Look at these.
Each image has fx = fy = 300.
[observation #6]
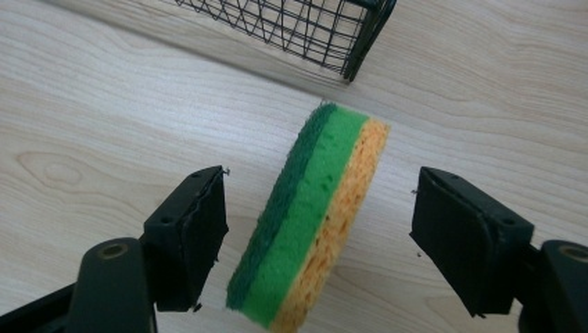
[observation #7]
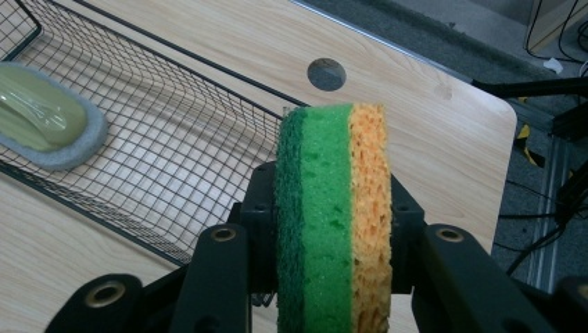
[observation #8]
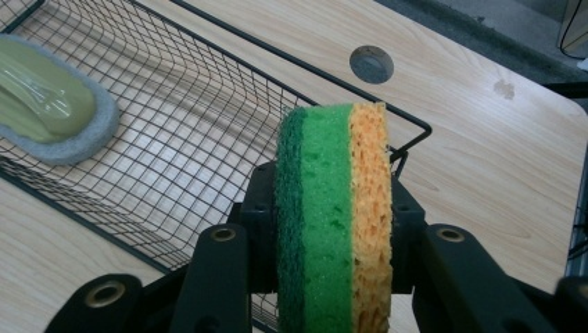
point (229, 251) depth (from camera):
0.07 m
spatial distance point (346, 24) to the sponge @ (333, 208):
0.32 m
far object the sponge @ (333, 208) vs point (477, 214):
point (477, 214)
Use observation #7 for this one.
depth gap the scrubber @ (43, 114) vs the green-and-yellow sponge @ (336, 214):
0.20 m
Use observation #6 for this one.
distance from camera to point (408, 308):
0.18 m
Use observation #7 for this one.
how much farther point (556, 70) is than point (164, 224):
0.93 m
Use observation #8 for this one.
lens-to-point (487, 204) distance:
0.29 m
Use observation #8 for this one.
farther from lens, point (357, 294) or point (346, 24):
point (346, 24)
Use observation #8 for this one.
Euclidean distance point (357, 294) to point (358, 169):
0.03 m
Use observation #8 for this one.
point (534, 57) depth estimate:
1.15 m
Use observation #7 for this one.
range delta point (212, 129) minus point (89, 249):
0.05 m
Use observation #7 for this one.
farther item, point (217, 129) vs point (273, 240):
point (217, 129)
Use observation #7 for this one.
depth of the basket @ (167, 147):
0.32 m
